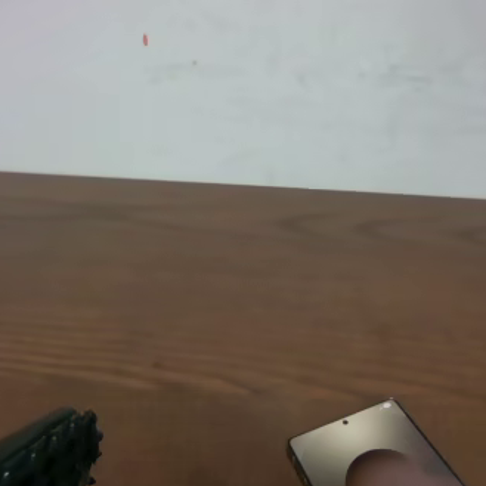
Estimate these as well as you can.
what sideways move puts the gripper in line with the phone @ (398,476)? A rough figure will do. right: 5 cm
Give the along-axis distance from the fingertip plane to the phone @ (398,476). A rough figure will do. 11 cm
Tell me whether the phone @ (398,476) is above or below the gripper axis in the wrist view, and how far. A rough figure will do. down: 15 cm
